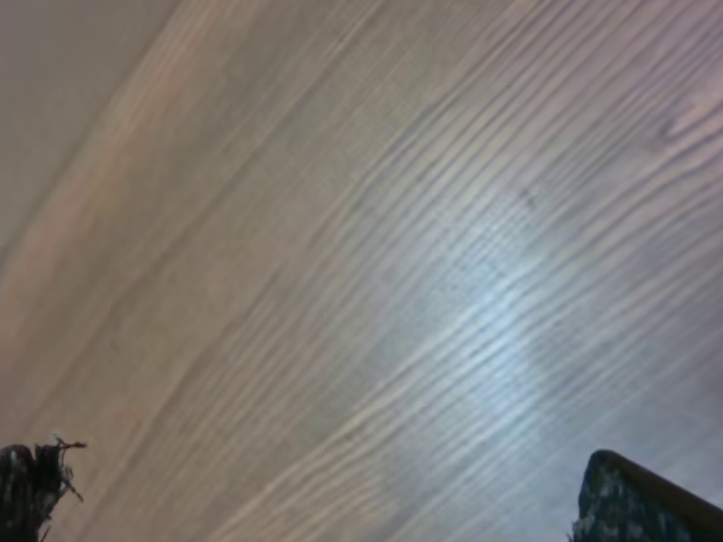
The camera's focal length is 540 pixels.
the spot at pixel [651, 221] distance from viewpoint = 32.7 cm
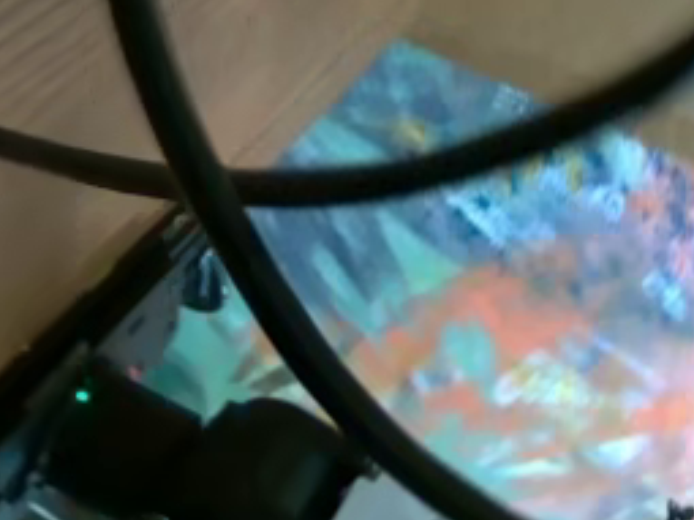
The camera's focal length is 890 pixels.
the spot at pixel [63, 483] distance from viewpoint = 42.3 cm
